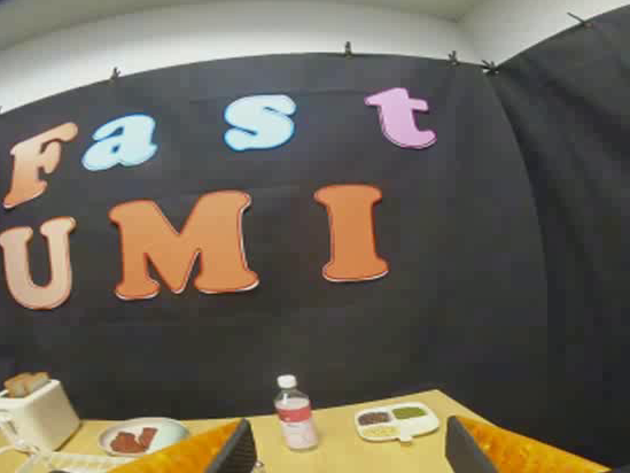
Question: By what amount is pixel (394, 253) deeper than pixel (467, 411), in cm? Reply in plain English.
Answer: 26.2 cm behind.

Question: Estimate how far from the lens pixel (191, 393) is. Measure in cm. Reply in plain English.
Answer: I'd estimate 76.1 cm.

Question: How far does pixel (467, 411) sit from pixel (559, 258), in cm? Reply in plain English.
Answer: Approximately 52.8 cm.

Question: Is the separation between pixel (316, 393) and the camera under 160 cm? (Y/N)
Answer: Y

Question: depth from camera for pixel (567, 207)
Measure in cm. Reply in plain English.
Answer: It's roughly 80.6 cm from the lens.

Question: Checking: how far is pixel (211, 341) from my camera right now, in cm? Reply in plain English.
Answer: About 79.0 cm.

